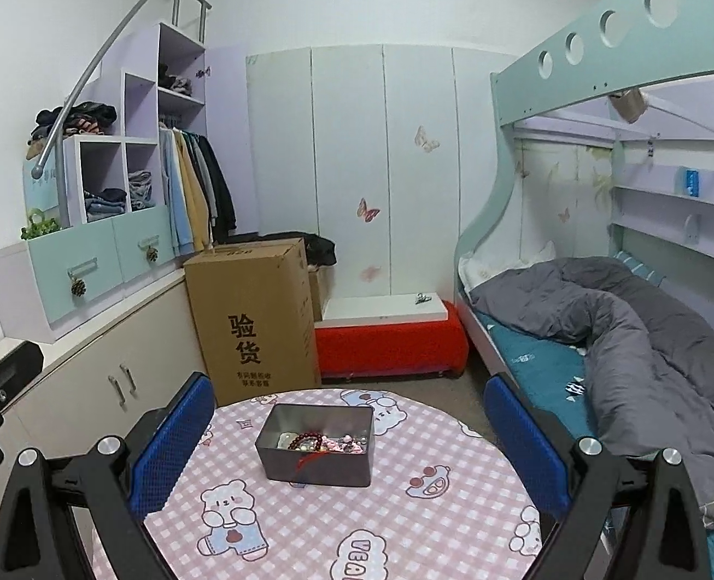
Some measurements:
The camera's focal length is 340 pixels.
1. How far is the point at (341, 274) from the point at (467, 515)? I need it in m. No need to be exact. Reply in plain English.
Measured in 3D, the distance from the point at (341, 274) to the point at (467, 515) is 1.7 metres.
2. How far from the camera would you say the point at (467, 515) is? I need it in m. No need to be exact. Reply in plain English.
The distance between the camera and the point at (467, 515) comes out to 0.3 metres.
3. Between the point at (499, 163) and the point at (611, 427), which is at greater depth? Reply in plain English.
For the point at (499, 163) versus the point at (611, 427), the deeper object is the point at (499, 163).
4. Tell me how far into the scene the point at (96, 294) sits, measured from the camera. I need it in m. No need to be exact. Reply in plain English.
The depth of the point at (96, 294) is 0.8 metres.
5. From the viewpoint of this shot, is the point at (341, 274) under 5 metres away? True or false?
True.
6. Compute the depth of the point at (244, 374) in camera coordinates. I need it in m. No need to be exact. Reply in plain English.
From where the picture was taken, the point at (244, 374) is about 1.3 metres away.
7. How far does the point at (611, 427) sit from the point at (402, 285)? I need it in m. No need to be exact. Reply in plain English.
A string stretched from the point at (402, 285) to the point at (611, 427) would measure 1.5 metres.
8. Can you tell how far the point at (402, 285) is from the camera? I need it in m. No need to be exact. Reply in plain English.
The point at (402, 285) is at a depth of 1.9 metres.
